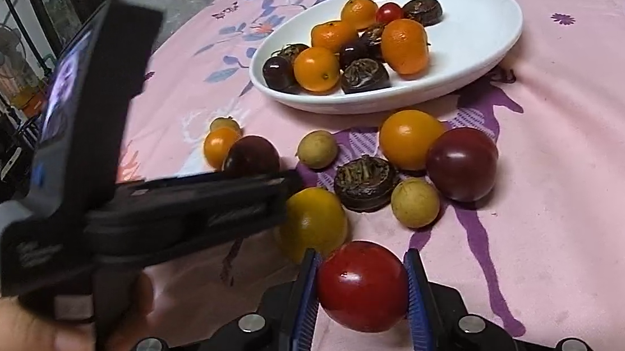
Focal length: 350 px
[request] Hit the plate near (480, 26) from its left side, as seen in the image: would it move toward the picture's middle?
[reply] No
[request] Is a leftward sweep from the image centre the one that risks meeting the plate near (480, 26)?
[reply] No
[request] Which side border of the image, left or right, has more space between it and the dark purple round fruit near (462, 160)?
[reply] Left
